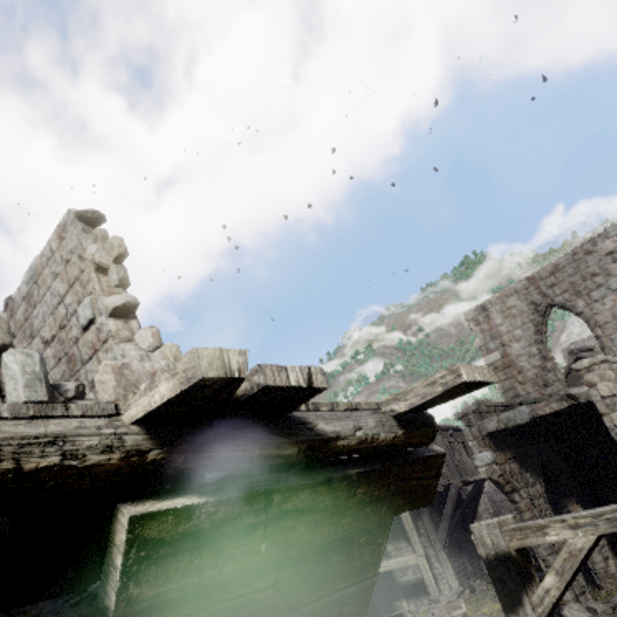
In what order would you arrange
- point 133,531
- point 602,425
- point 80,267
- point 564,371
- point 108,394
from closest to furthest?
point 133,531
point 108,394
point 80,267
point 602,425
point 564,371

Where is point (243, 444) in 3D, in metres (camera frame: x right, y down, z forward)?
(-0.32, 0.66, 2.49)

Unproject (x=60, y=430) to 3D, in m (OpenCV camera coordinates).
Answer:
(-0.93, 0.46, 1.83)

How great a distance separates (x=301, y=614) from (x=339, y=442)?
1.25m

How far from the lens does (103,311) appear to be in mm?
6973

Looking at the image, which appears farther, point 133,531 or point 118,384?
point 118,384

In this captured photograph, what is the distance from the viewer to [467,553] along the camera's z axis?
28.0m

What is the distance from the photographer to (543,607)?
4.69m

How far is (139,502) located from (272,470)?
1174mm

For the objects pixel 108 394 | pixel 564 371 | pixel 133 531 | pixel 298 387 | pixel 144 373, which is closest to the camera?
pixel 133 531

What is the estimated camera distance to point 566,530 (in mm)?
4622

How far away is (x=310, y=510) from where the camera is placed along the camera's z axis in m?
2.95

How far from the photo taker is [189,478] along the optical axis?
237cm

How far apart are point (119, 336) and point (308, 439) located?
15.4 feet

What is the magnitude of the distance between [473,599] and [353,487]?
2417 centimetres

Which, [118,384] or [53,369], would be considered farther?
[53,369]

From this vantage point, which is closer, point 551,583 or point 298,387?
point 298,387

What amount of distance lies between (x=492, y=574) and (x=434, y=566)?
23.2 metres

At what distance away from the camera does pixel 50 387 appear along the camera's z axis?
13.4 feet

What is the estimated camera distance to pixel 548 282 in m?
22.0

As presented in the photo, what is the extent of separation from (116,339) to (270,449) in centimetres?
476

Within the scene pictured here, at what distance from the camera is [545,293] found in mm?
22000

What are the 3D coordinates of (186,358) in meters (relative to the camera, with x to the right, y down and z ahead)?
(-0.44, 0.18, 1.85)
